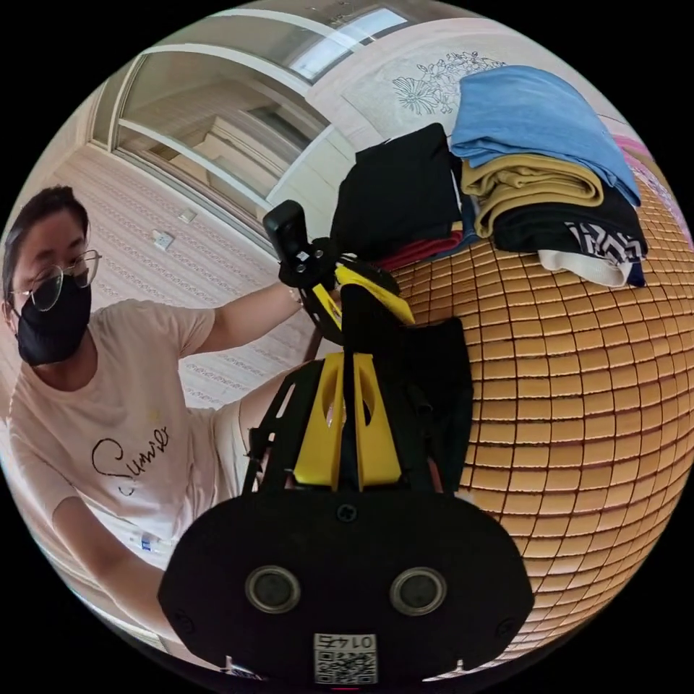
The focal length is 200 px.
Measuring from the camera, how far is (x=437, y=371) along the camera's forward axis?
288 mm
